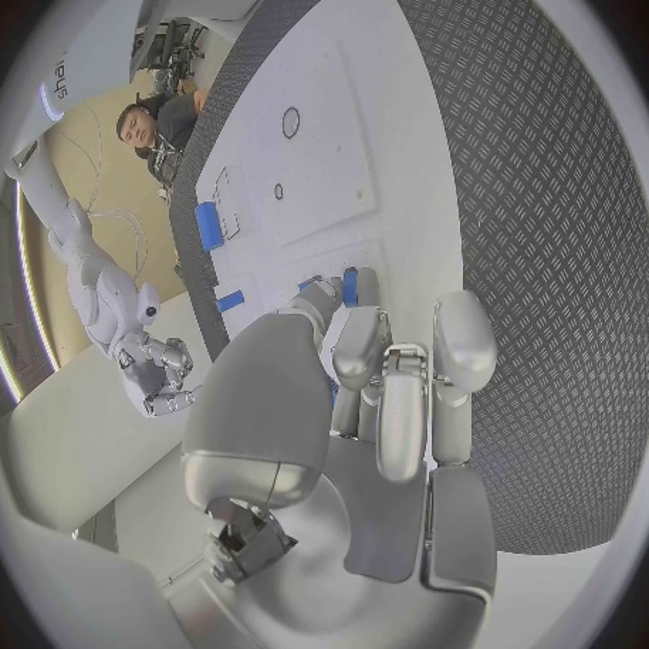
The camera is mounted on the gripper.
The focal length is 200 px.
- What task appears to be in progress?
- Handling a small blue object on a table
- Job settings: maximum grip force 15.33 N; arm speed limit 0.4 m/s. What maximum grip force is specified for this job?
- The maximum grip force is specified as 15.33 N.
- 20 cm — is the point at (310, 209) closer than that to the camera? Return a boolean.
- true
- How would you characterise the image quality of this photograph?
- The image is evenly lit but slightly soft, with strong fisheye distortion and dark corners.
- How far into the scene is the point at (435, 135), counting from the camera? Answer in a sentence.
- Its depth is about 8.4 cm.
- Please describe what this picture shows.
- A wide-angle view shows a grey robotic hand over a white tabletop with blue pieces on it, with another white robotic arm and a person in the background.
